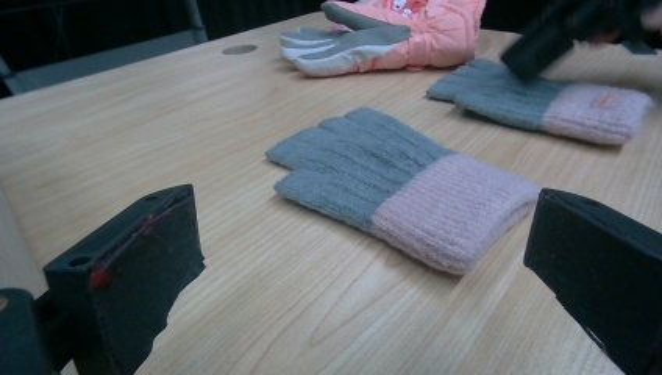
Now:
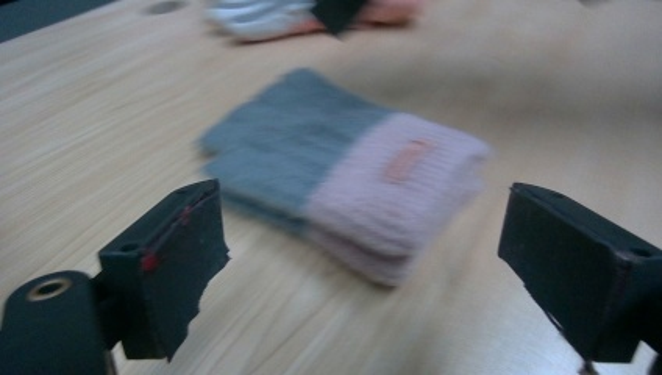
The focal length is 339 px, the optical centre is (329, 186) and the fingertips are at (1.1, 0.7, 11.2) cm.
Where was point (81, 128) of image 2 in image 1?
[166, 135]
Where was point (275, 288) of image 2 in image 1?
[339, 273]
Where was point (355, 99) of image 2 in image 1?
[413, 135]
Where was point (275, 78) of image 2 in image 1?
[336, 107]
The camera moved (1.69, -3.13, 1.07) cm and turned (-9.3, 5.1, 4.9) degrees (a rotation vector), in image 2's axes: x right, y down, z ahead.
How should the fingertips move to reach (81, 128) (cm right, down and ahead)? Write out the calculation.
In image 1: (166, 135)
Lens distortion: small
Without the rotation = (166, 135) rotated by (9.3, -5.1, -4.9) degrees = (113, 90)
Shift in y = 90 − 128 = -38 px
Pixels from centre = 90 − 186 = -96 px
Depth = (focal length × move down − pixels from centre × move ahead) / shift = (339 × (-3.13) − (-96) × 1.07) / (-38) = (-1061.07 − (-102.72)) / (-38) = -958.35 / (-38) = 25.2 cm
Right of the camera ≈ -18.6 cm
Down from the camera ≈ -4.4 cm
From the fingertips = (right, down, depth) − fingertips = (-18.6, -4.4, 25.2) − (1.1, 0.7, 11.2) = (-19.7, -5.1, 14.0) cm
If I closed now, would that point be between the fingertips? no
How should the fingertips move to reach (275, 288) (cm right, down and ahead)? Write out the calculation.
In image 1: (339, 273)
Lens distortion: small
Without the rotation = (339, 273) rotated by (9.3, -5.1, -4.9) degrees = (314, 216)
Shift in y = 216 − 288 = -72 px
Pixels from centre = 216 − 186 = 30 px
Depth = (focal length × move down − pixels from centre × move ahead) / shift = (339 × (-3.13) − 30 × 1.07) / (-72) = (-1061.07 − 32.1) / (-72) = -1093.17 / (-72) = 15.2 cm
Right of the camera = (x − centre x) × depth / focal length = (275 − 329) × 15.2 / 339 = -2.4 cm
Down from the camera = (y − centre y) × depth / focal length = (288 − 186) × 15.2 / 339 = 4.6 cm
From the fingertips = (right, down, depth) − fingertips = (-2.4, 4.6, 15.2) − (1.1, 0.7, 11.2) = (-3.5, 3.9, 4.0) cm
If I closed now, would that point be between the fingertips? no
